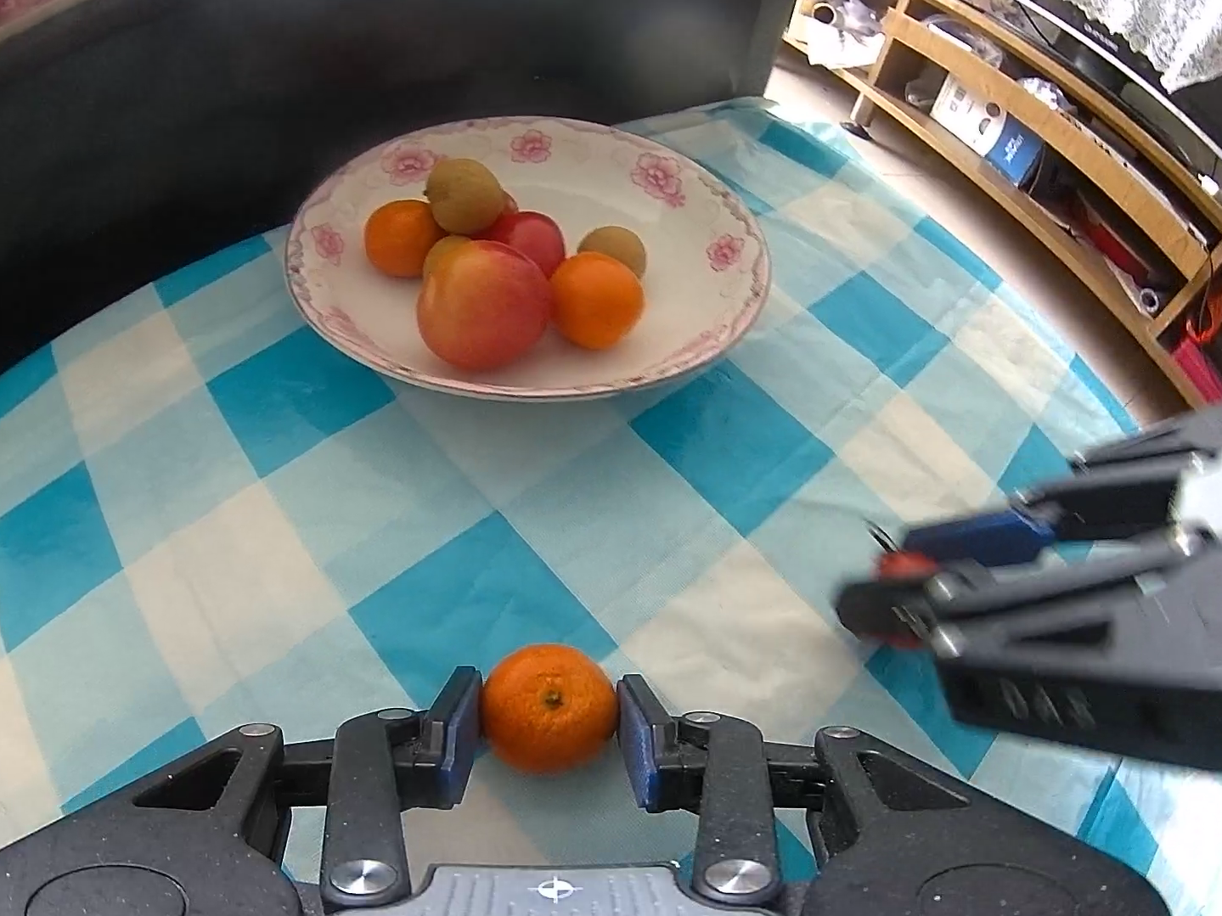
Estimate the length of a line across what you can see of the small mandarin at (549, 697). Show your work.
True span ≈ 3.0 cm
Edge pixels: (549, 643), (549, 773)
Span in pixels = 773 - 643 = 130 px
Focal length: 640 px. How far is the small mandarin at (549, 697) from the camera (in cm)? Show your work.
Distance from the camera = focal length · true span / span in pixels = 640 · 3.0 / 130 = 14.8 cm
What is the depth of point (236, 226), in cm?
23.5
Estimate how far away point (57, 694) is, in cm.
14.4
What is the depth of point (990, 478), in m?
0.212
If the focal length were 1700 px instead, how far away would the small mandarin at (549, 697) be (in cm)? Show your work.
Distance from the camera = focal length · true span / span in pixels = 1700 · 3.0 / 130 = 39.2 cm
